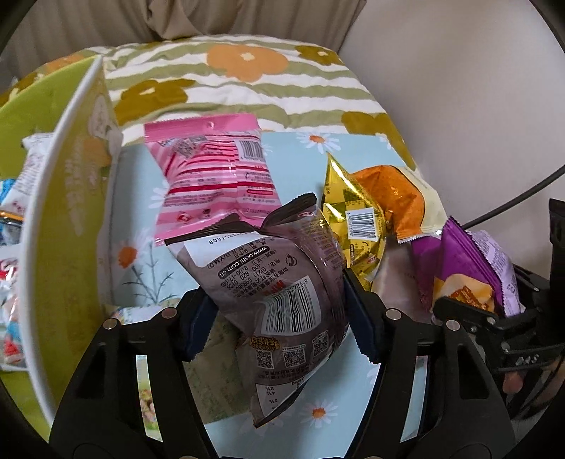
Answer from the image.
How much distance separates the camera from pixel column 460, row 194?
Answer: 55.0 cm
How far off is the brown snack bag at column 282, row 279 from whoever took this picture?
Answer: 9.1 cm
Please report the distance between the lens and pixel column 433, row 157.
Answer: 63.7 cm
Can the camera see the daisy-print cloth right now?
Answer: yes
